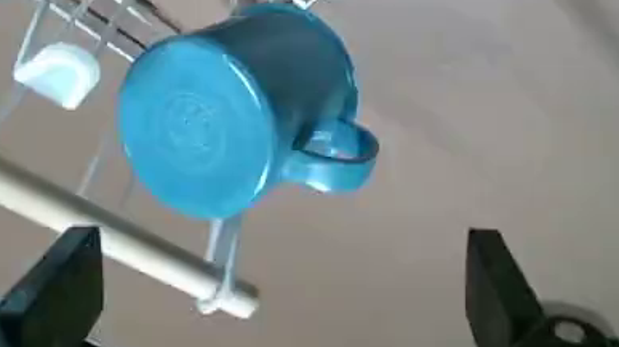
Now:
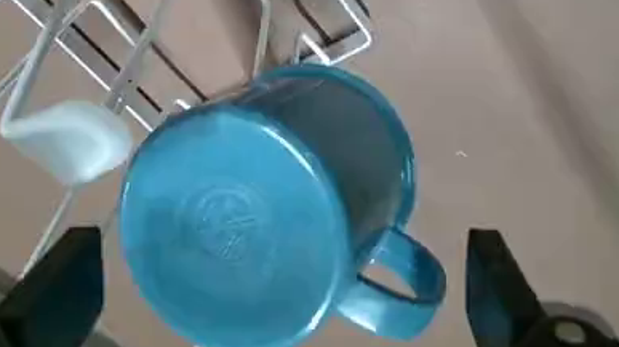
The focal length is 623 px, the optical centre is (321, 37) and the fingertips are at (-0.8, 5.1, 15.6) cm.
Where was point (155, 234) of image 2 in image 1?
[142, 135]
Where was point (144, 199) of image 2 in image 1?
[131, 111]
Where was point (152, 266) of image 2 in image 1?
[145, 162]
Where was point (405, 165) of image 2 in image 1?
[345, 75]
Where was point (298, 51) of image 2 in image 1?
out of view
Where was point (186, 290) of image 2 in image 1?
[170, 175]
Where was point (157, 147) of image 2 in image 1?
[136, 73]
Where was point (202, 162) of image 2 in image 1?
[163, 79]
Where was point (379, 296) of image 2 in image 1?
[320, 161]
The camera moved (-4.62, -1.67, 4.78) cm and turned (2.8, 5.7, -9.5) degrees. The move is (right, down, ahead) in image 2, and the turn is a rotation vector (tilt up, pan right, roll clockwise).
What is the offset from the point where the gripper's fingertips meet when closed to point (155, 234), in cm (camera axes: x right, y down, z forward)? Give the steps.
Same point in image 1: (142, 135)
Lens distortion: small
With the camera's turn undone = (142, 135) rotated by (-2.8, -5.7, 9.5) degrees = (54, 133)
Disparity in x = 54 - 155 = -101 px
Pixels from centre = 54 - 321 = -267 px
Depth = (focal length * move right - pixels from centre * move ahead) / disparity = (623 * (-4.62) - (-267) * 4.78) / (-101) = (-2878.26 - (-1276.26)) / (-101) = -1602 / (-101) = 15.9 cm
Right of the camera = (x - centre x) * depth / focal length = (155 - 321) * 15.9 / 623 = -4.2 cm
Down from the camera = (y - centre y) * depth / focal length = (234 - 37) * 15.9 / 623 = 5.0 cm
From the fingertips = (right, down, depth) - fingertips = (-4.2, 5.0, 15.9) - (-0.8, 5.1, 15.6) = (-3.4, -0.1, 0.3) cm
Is that point where the fingertips would close? maybe
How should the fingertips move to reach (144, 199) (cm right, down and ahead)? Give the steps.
Same point in image 1: (131, 111)
Lens distortion: small
With the camera's turn undone = (131, 111) rotated by (-2.8, -5.7, 9.5) degrees = (47, 106)
Disparity in x = 47 - 144 = -97 px
Pixels from centre = 47 - 321 = -274 px
Depth = (focal length * move right - pixels from centre * move ahead) / disparity = (623 * (-4.62) - (-274) * 4.78) / (-97) = (-2878.26 - (-1309.72)) / (-97) = -1568.54 / (-97) = 16.2 cm
Right of the camera = (x - centre x) * depth / focal length = (144 - 321) * 16.2 / 623 = -4.6 cm
Down from the camera = (y - centre y) * depth / focal length = (199 - 37) * 16.2 / 623 = 4.2 cm
From the fingertips = (right, down, depth) - fingertips = (-4.6, 4.2, 16.2) - (-0.8, 5.1, 15.6) = (-3.8, -0.9, 0.6) cm
Is that point where the fingertips would close? maybe
